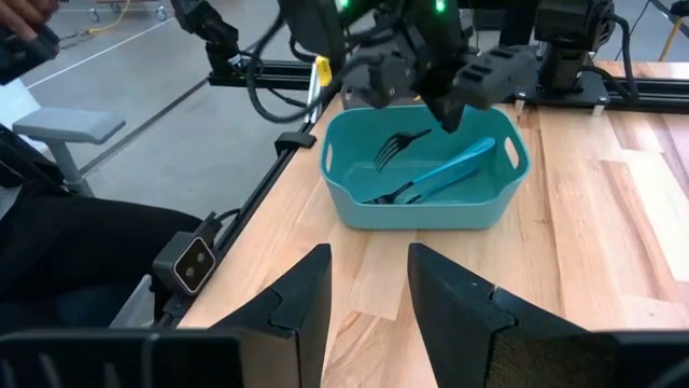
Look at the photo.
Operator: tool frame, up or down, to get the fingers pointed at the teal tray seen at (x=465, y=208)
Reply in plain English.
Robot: In the gripper's frame, the vertical direction toward the teal tray seen at (x=465, y=208) is down.
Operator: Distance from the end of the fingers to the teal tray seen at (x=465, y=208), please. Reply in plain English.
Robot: Measured at the fingertips, my distance to the teal tray is 25.7 cm.
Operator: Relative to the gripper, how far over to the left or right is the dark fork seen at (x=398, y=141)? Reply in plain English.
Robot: The side offset from the fingertips to the dark fork seen at (x=398, y=141) works out to 6.2 cm right.
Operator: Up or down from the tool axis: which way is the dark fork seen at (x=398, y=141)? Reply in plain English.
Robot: To aim directly at the dark fork seen at (x=398, y=141), the end effector must shift, in its own frame, down.
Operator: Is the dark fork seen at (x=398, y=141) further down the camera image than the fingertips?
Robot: No.
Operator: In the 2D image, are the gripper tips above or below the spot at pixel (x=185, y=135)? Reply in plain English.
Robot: The gripper tips appear below the spot at pixel (x=185, y=135) in the 2D image.
